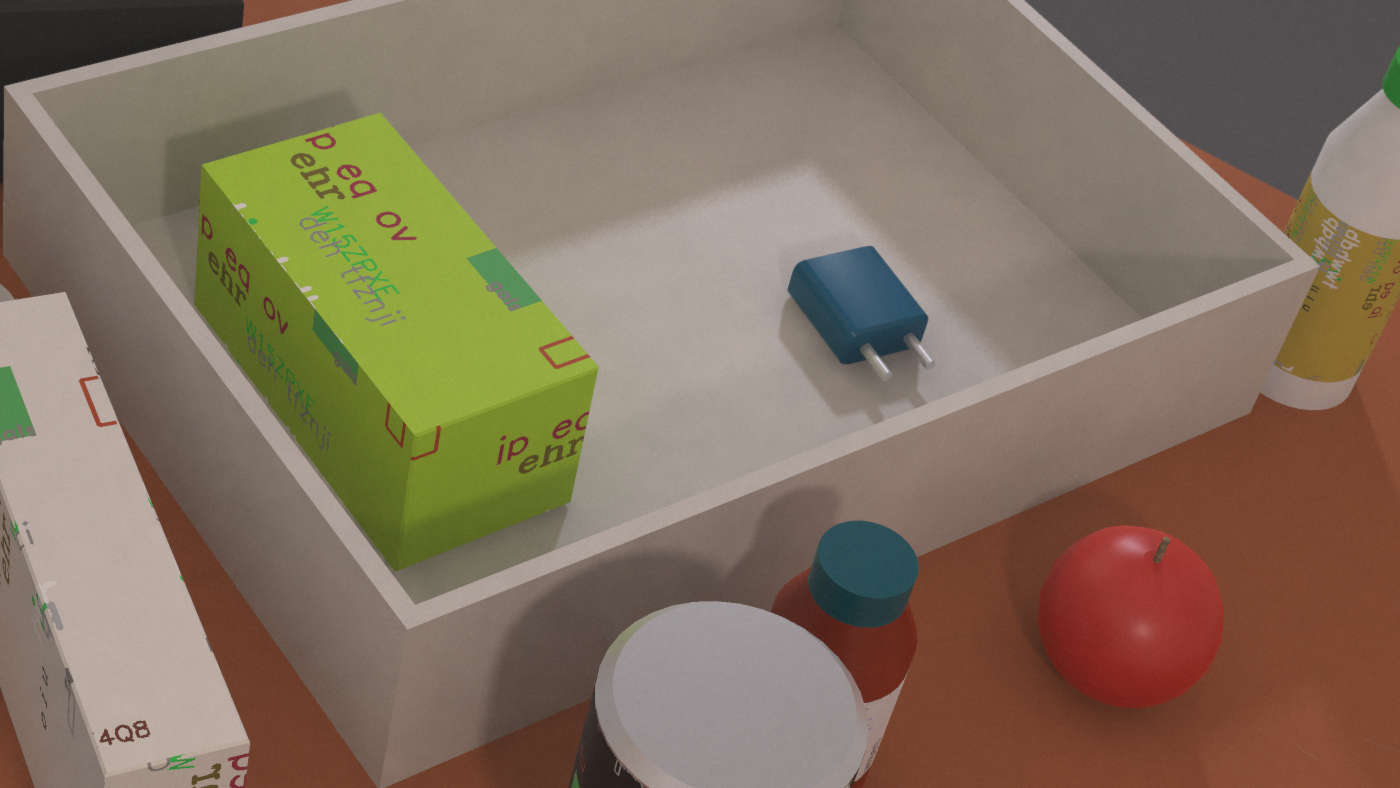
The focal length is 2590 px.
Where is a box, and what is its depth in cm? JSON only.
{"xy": [391, 338], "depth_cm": 82.0}
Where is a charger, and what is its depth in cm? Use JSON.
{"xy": [860, 307], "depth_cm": 94.6}
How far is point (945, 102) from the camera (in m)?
1.057
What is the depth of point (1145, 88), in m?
2.631
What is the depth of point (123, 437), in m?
0.742
